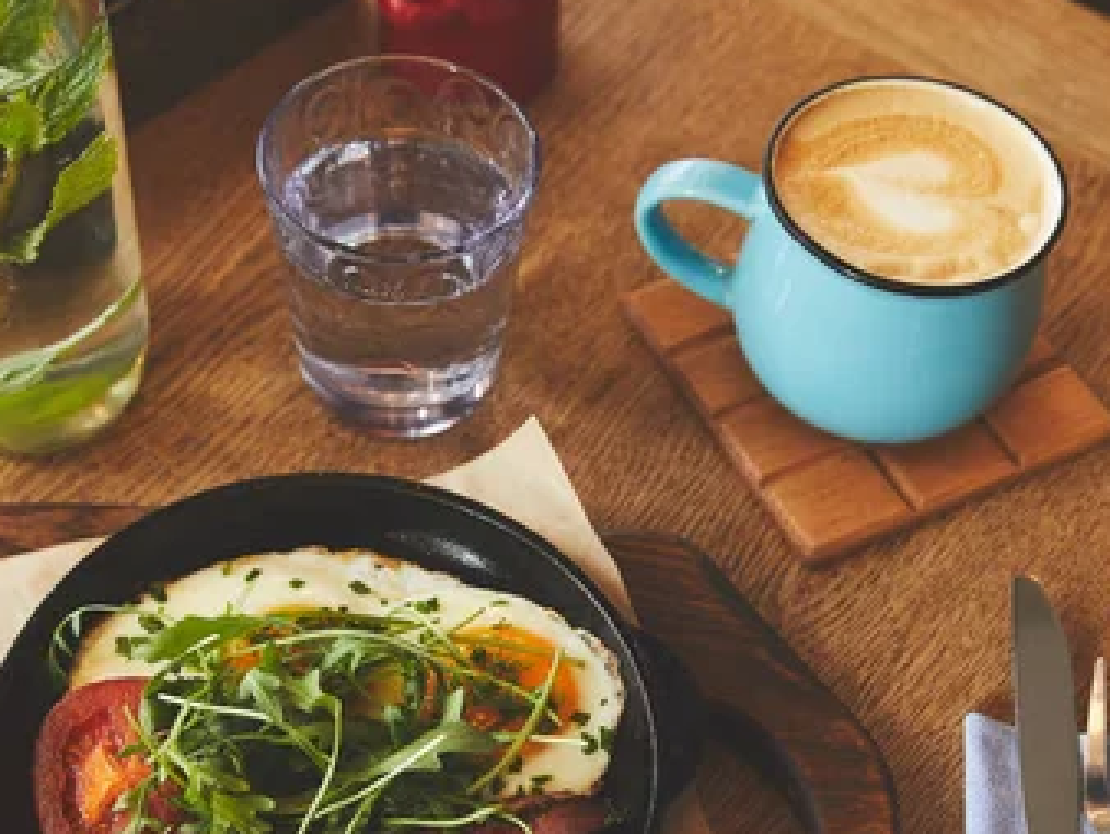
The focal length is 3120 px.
Prompt: How much distance lies between the arugula garnish at column 316, row 737 and the wooden coaster at column 842, row 471, point to point, in cm?
Response: about 21.6 cm

Prompt: What is the depth separation between the arugula garnish at column 316, row 737 and the spot at pixel column 701, row 487, the farther of the two, in cm?
Response: about 13.8 cm

Prompt: I'd like the distance from the camera to the fried egg. In cm, please.
Response: about 87.2 cm

